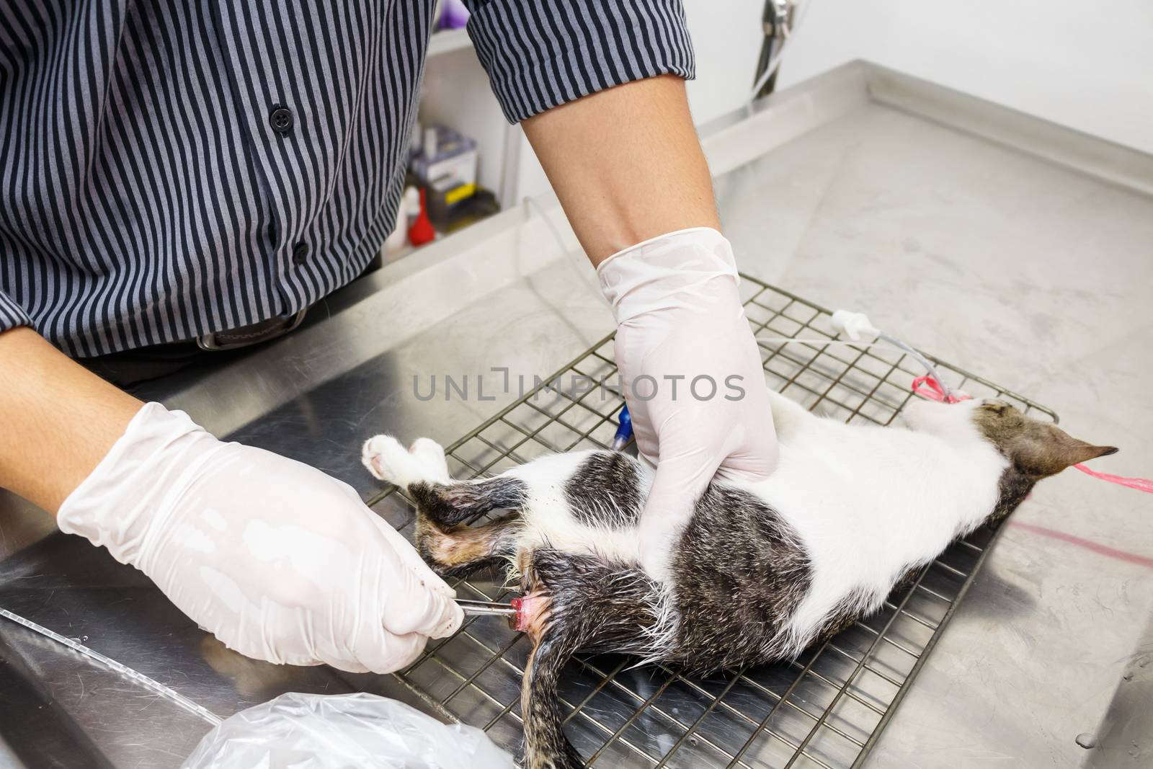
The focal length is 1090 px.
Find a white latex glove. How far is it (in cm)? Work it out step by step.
Pixel: (261, 549)
Edge pixels: (95, 469), (451, 632)
Size in the image = sqrt((451 - 95)**2 + (632 - 469)**2) = 392 px
Real size ~ 17.0 cm
Depth = focal length * real size / size in the image = 1090 * 17.0 / 392 = 47.3 cm
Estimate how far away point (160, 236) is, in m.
0.538
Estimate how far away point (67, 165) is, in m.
0.500
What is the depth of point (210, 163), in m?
0.527
